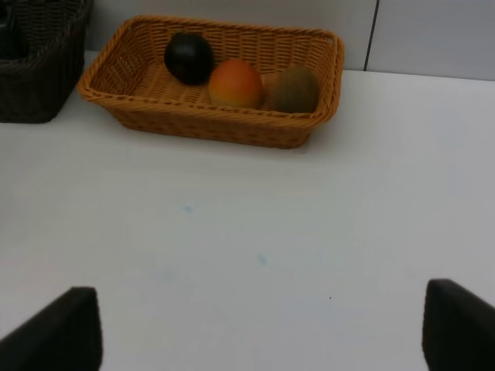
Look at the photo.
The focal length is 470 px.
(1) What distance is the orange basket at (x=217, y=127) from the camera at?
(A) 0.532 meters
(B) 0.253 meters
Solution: (A)
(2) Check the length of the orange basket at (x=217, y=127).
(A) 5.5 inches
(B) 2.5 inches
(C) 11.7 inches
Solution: (C)
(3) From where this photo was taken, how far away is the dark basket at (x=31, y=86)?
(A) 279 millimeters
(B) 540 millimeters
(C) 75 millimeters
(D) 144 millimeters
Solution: (B)
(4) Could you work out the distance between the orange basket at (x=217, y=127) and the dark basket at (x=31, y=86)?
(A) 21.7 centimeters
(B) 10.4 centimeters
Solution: (A)
